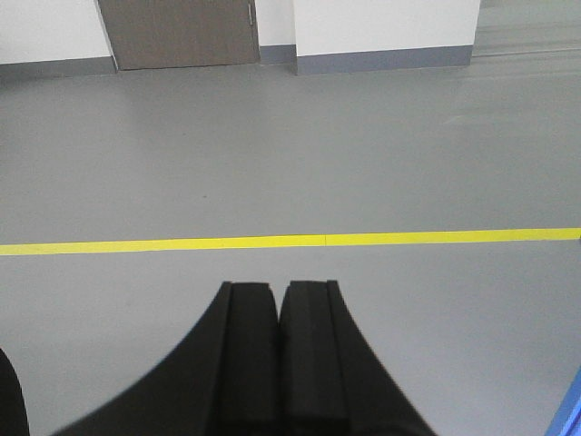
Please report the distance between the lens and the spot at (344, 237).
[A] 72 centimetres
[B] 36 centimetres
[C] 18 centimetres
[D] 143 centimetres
[D]
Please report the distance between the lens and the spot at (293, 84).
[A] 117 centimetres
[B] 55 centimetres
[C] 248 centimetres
[C]
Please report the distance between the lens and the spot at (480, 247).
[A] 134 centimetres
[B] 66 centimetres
[A]
